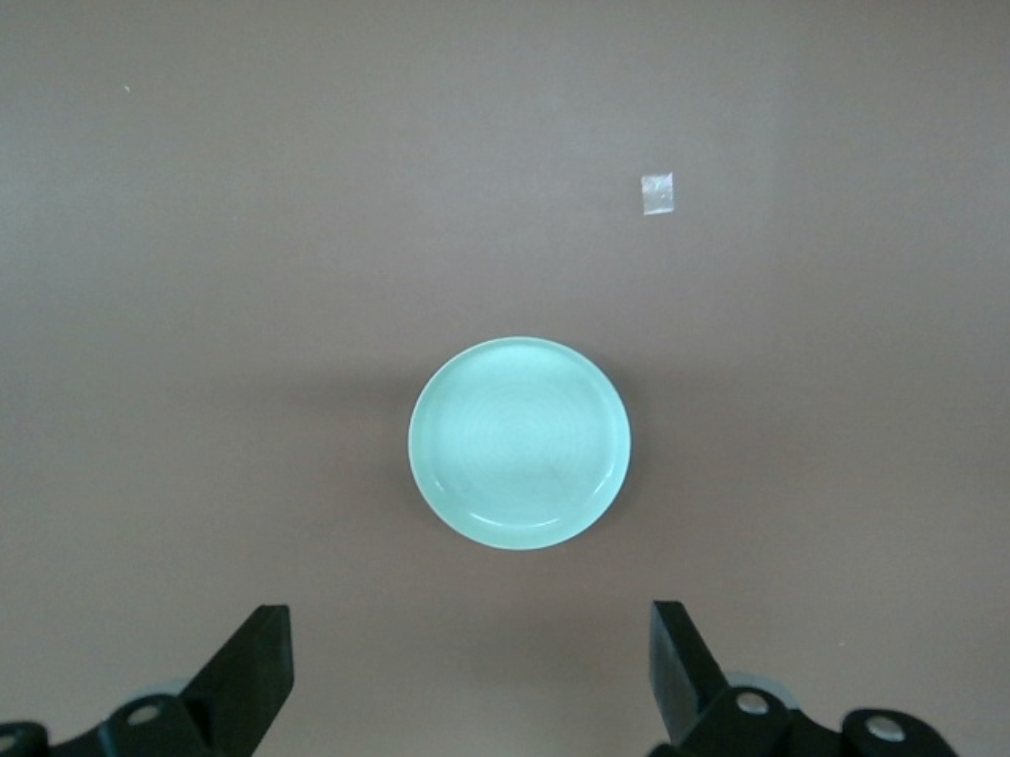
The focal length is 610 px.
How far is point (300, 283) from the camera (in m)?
0.500
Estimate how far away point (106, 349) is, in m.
0.513
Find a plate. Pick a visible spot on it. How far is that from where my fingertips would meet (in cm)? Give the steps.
Where the fingertips would meet: pixel (471, 616), depth ≈ 16.4 cm
Plate: pixel (521, 432), depth ≈ 52.2 cm
Ahead = object depth - fingertip depth = 52.2 - 16.4 = 35.8 cm
Right of the fingertips ≈ 2.0 cm
Down from the fingertips ≈ -2.2 cm
Straight-line distance = sqrt(ahead^2 + right^2 + down^2) = sqrt(35.8^2 + 2.0^2 + (-2.2)^2) = 35.9 cm
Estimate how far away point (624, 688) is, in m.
0.569
